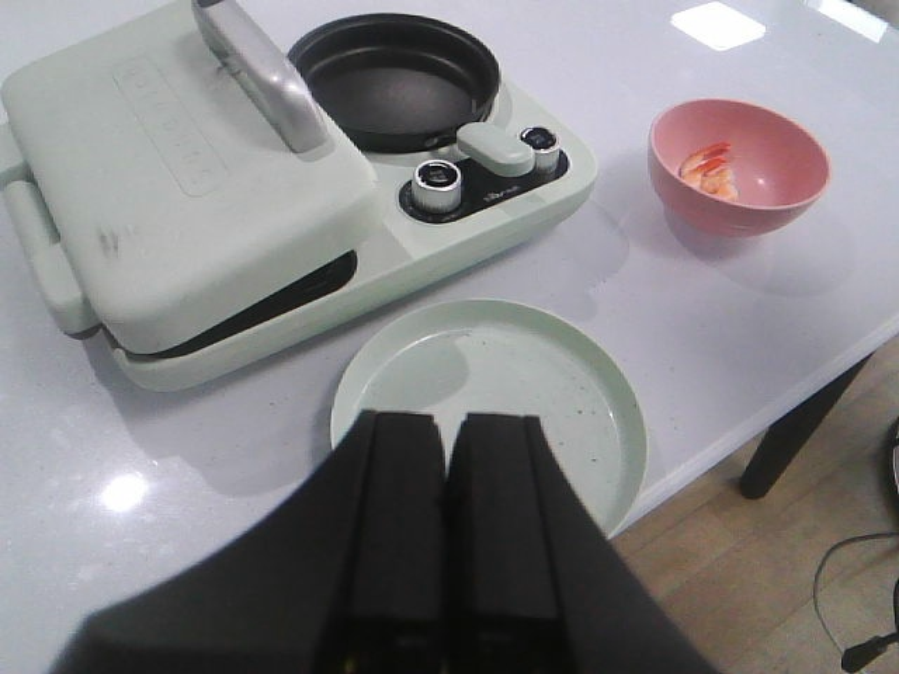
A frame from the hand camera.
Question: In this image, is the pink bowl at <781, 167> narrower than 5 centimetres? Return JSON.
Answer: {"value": false}

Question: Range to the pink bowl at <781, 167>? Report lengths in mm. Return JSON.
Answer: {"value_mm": 557}

